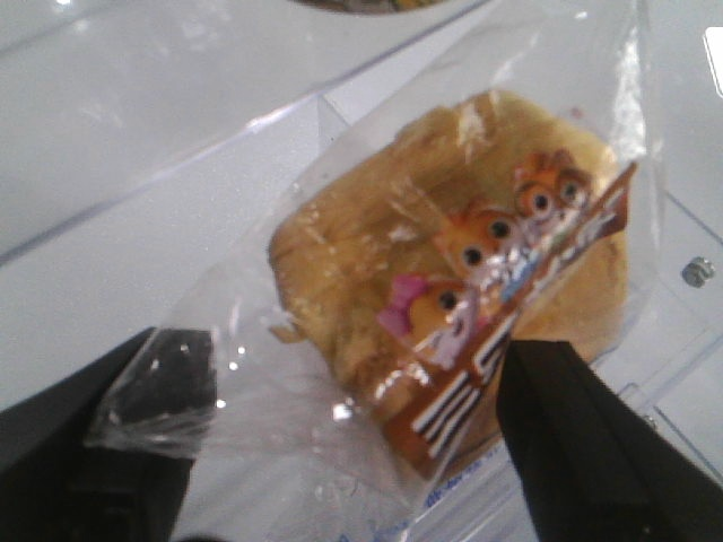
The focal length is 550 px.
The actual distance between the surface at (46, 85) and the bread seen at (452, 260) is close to 345 millimetres.
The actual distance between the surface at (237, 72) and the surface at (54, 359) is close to 200 millimetres.
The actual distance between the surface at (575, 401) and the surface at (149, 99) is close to 327 millimetres.
